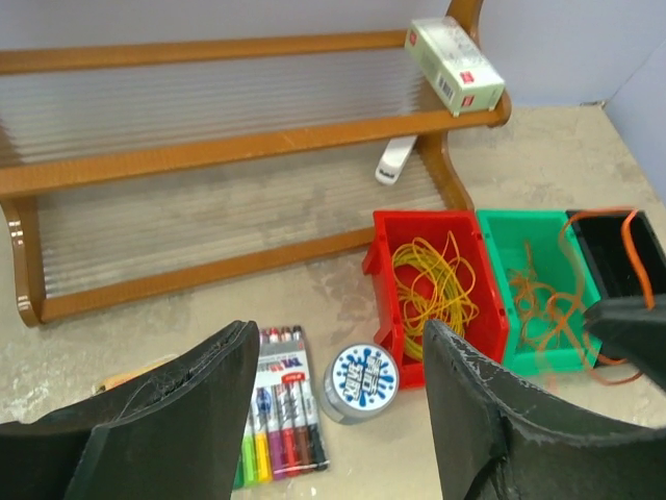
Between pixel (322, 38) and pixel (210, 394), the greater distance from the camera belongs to pixel (322, 38).
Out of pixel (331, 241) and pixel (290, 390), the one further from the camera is pixel (331, 241).
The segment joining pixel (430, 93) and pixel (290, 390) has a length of three hundred forty millimetres.
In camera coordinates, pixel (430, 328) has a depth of one hundred thirty-three millimetres.
